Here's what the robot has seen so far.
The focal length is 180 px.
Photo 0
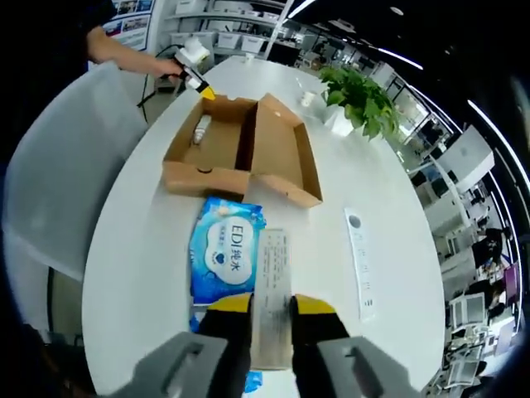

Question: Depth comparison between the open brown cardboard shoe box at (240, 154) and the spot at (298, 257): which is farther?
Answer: open brown cardboard shoe box at (240, 154)

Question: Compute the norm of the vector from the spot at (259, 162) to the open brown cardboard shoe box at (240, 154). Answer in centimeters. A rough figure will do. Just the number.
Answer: 13

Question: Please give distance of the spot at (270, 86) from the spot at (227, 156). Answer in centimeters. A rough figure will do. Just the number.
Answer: 64

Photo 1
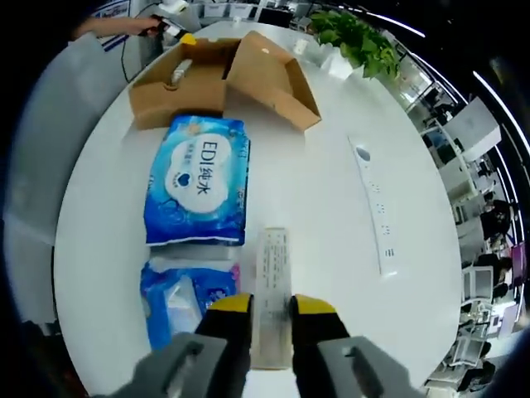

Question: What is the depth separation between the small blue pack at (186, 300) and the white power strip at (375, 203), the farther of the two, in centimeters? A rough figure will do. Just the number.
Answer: 18

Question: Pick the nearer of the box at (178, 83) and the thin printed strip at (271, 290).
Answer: thin printed strip

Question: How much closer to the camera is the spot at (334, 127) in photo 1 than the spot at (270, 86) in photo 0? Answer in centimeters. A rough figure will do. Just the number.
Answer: 40

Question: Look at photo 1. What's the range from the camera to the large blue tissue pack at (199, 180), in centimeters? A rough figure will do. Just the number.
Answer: 18

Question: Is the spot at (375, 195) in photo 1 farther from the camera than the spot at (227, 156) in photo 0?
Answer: No.

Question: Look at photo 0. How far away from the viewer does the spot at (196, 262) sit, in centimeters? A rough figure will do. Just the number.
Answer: 23

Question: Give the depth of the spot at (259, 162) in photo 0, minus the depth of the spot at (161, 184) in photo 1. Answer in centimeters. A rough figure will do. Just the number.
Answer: 14

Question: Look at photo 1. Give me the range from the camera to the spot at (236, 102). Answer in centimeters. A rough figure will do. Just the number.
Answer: 28

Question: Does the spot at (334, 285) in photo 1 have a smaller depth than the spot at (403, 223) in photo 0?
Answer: Yes.

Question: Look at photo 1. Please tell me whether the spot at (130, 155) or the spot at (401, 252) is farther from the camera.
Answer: spot at (401, 252)

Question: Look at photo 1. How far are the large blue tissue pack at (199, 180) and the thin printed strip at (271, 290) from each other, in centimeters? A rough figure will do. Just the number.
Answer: 14

